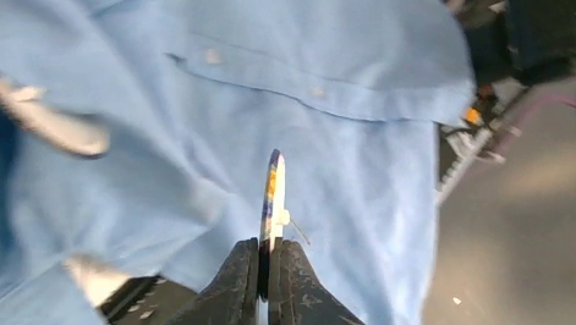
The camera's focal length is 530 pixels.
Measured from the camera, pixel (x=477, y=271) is 50 cm away.
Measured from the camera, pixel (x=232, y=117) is 36 cm away.
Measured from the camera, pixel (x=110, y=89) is 18 cm away.
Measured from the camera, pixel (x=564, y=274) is 59 cm away.
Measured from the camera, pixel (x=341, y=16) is 44 cm away.
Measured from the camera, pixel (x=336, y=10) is 43 cm away.
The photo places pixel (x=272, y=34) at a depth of 40 cm.
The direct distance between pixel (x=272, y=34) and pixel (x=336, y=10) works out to 7 cm.
